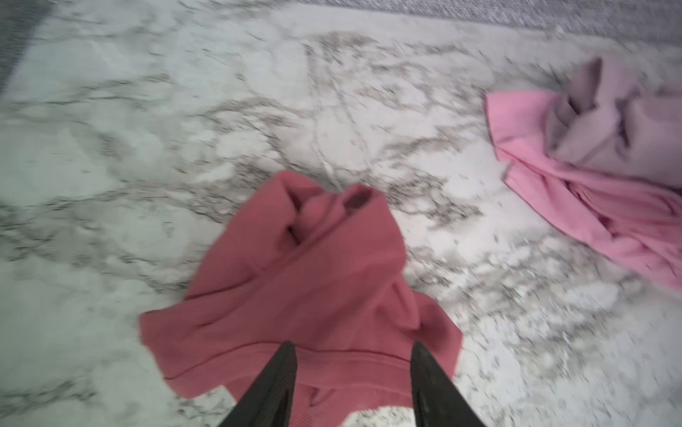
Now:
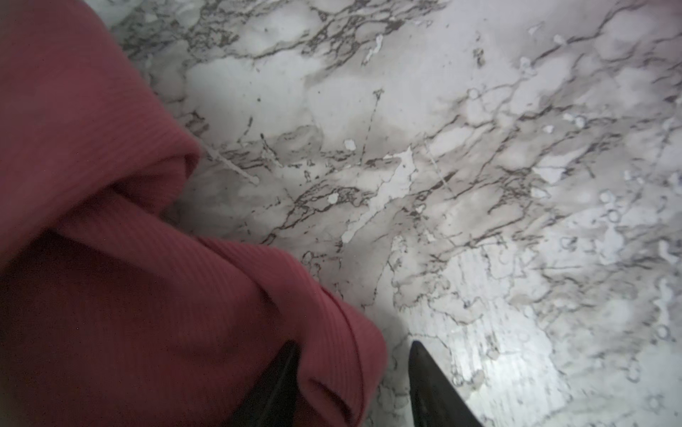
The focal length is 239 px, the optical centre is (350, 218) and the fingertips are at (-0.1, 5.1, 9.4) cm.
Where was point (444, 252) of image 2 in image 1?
[479, 315]
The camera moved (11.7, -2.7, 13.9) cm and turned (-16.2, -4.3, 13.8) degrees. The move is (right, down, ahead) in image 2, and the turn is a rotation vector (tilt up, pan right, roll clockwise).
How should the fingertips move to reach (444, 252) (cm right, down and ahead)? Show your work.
Match in image 1: (479, 315)
Lens distortion: small
Without the rotation = (479, 315) rotated by (16.2, 4.3, -13.8) degrees = (507, 211)
Shift in x = 507 − 444 = 63 px
Pixels from centre = 507 − 350 = 157 px
Depth = (focal length × move right − pixels from centre × move ahead) ÷ shift = (239 × 11.7 − 157 × 13.9) ÷ 63 = (2796.3 − 2182.3) ÷ 63 = 614 ÷ 63 = 9.7 cm
Right of the camera = (x − centre x) × depth ÷ focal length = (444 − 350) × 9.7 ÷ 239 = 3.8 cm
Down from the camera = (y − centre y) × depth ÷ focal length = (252 − 218) × 9.7 ÷ 239 = 1.4 cm
From the fingertips = (right, down, depth) − fingertips = (3.8, 1.4, 9.7) − (-0.1, 5.1, 9.4) = (3.9, -3.7, 0.3) cm
Would closing now pinch that exact spot? no
